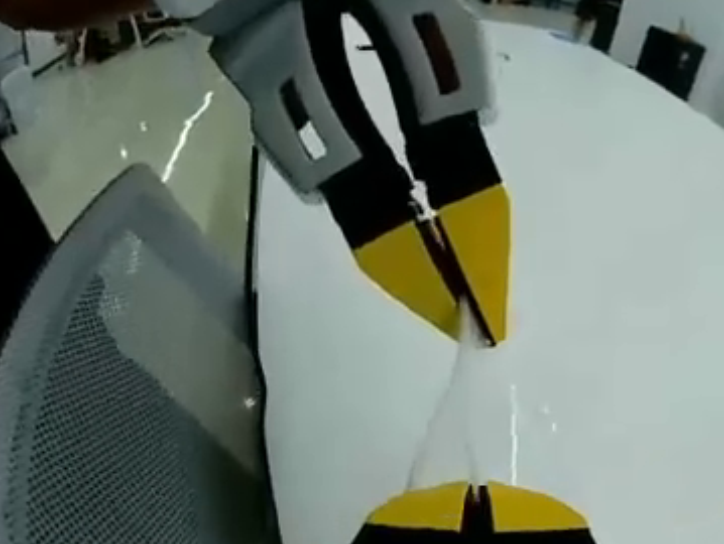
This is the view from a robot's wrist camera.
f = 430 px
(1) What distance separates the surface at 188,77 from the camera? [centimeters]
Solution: 333.8
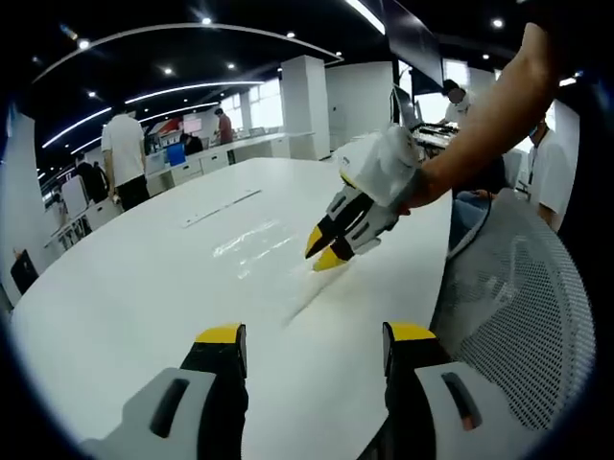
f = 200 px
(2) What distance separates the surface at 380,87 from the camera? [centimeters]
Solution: 356.9
